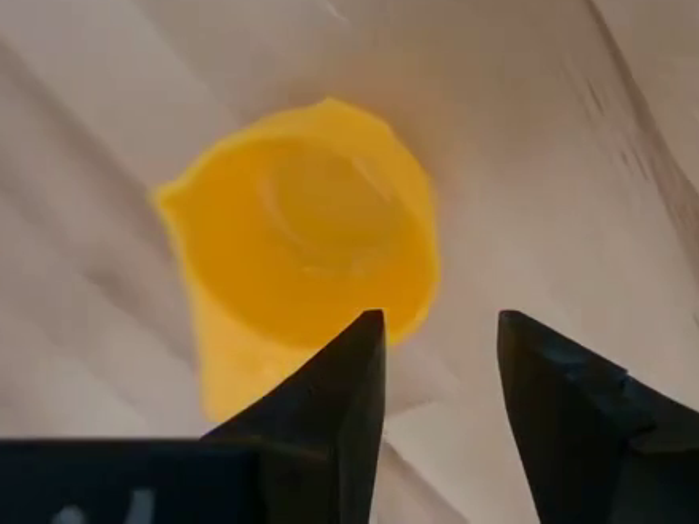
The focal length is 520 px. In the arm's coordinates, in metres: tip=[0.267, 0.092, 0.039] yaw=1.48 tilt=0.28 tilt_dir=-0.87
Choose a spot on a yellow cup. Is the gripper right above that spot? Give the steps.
Yellow cup: at (306, 254)
Spot straight below the gripper: (466, 220)
Gap right in the picture: about -0.046 m
Gap up in the picture: about -0.011 m
Picture right, in the arm's axes = (cos(yaw), sin(yaw)) = (cos(1.48), sin(1.48)) = (0.091, 0.996)
Picture up, in the arm's axes = (-sin(yaw), cos(yaw)) = (-0.996, 0.091)
Move = gap right * picture right + gap up * picture up = -0.046 * (0.091, 0.996) + (-0.011) * (-0.996, 0.091) = (0.007, -0.047) m
New position = tip + move = (0.267, 0.092) + (0.007, -0.047) = (0.274, 0.045) m
Length of the move = sqrt(0.007^2 + (-0.047)^2) = 0.048 m
Lined up (within 0.02 m)? 0.048 >= 0.02, so no
